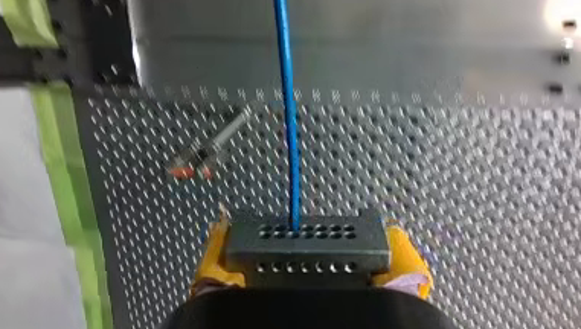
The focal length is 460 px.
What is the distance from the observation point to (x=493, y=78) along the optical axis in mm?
436

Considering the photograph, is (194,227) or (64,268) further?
(64,268)

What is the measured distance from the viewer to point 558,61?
16.52 inches

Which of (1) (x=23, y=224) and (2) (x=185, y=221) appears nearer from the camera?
(2) (x=185, y=221)

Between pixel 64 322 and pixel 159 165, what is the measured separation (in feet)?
1.021

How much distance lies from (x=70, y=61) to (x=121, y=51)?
0.063 metres

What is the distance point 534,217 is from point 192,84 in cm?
38.6

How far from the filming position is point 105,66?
19.53 inches

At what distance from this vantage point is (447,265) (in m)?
0.520

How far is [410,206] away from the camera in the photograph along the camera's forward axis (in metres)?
0.499

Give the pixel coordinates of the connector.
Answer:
(308, 244)

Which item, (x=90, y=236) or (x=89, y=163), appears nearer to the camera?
(x=89, y=163)

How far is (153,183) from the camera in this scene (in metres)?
0.544

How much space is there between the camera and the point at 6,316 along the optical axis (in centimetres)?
69.2

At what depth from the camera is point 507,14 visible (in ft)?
1.357

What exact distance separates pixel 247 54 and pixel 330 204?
186 mm

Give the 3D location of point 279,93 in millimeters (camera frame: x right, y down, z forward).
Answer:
(-11, -74, 478)

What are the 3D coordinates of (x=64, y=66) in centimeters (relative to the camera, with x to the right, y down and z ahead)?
(-24.4, -10.6, 50.8)
